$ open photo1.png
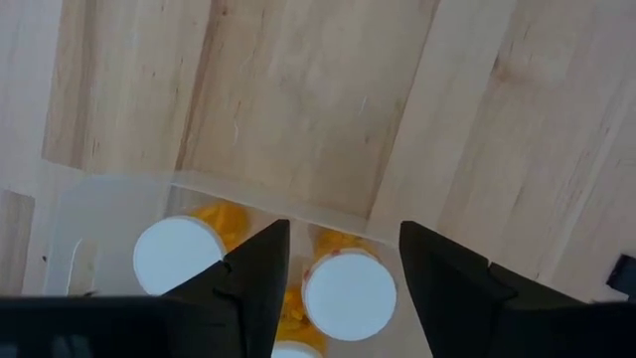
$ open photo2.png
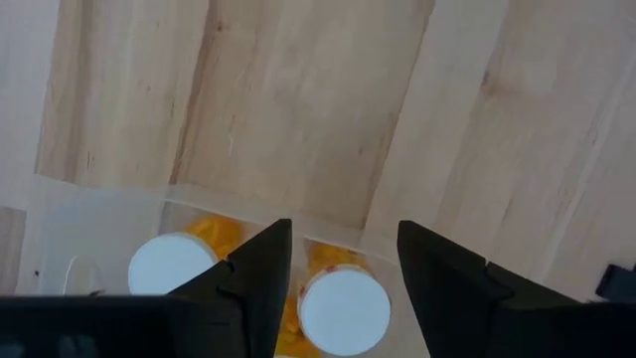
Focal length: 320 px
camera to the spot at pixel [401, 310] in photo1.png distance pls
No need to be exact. About 24 cm.
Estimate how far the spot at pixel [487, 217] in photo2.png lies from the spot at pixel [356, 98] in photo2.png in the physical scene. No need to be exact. About 13 cm.
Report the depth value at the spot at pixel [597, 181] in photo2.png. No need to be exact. About 22 cm.
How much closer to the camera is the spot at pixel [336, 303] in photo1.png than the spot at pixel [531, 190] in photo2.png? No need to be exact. 6 cm.
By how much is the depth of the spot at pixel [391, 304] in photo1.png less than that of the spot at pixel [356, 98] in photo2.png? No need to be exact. 5 cm.
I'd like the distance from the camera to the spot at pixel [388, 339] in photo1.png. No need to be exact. About 24 cm.
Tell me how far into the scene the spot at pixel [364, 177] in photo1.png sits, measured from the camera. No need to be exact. About 22 cm.
